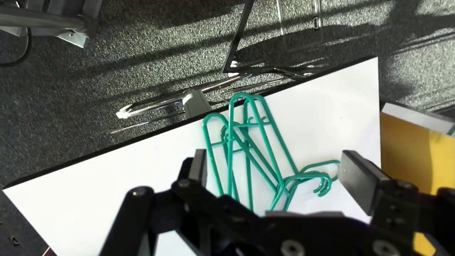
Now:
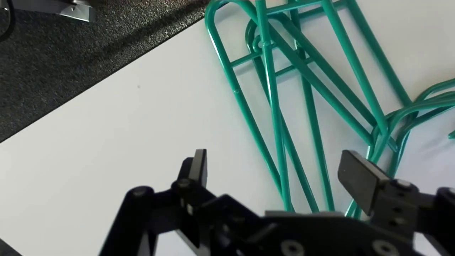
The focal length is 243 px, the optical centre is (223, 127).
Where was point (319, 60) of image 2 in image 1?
[255, 147]
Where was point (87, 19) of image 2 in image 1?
[80, 47]
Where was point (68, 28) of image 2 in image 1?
[56, 47]
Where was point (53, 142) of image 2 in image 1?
[96, 173]
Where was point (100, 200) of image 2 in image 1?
[114, 210]
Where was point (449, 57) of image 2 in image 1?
[316, 152]
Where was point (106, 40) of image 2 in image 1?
[91, 63]
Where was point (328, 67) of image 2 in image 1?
[258, 152]
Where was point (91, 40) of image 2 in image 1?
[77, 61]
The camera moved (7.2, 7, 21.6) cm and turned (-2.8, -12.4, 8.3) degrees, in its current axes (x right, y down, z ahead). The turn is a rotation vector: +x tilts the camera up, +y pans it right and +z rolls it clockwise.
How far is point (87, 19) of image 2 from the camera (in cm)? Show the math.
Match in image 1: (80, 47)
Lens distortion: small
With the camera's turn undone = (80, 47) rotated by (2.8, 12.4, -8.3) degrees = (132, 58)
Parallax in x = 132 - 87 = 45 px
Pixels from centre = 132 - 223 = -91 px
Depth = (focal length * move right - pixels from centre * move ahead) / parallax = (243 * 7.2 - (-91) * 21.6) / 45 = (1749.6 - (-1965.6)) / 45 = 3715.2 / 45 = 82.6 cm
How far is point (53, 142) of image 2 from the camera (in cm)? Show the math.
Match in image 1: (96, 173)
Lens distortion: small
With the camera's turn undone = (96, 173) rotated by (2.8, 12.4, -8.3) degrees = (164, 170)
Parallax in x = 164 - 53 = 111 px
Pixels from centre = 164 - 223 = -59 px
Depth = (focal length * move right - pixels from centre * move ahead) / parallax = (243 * 7.2 - (-59) * 21.6) / 111 = (1749.6 - (-1274.4)) / 111 = 3024 / 111 = 27.2 cm
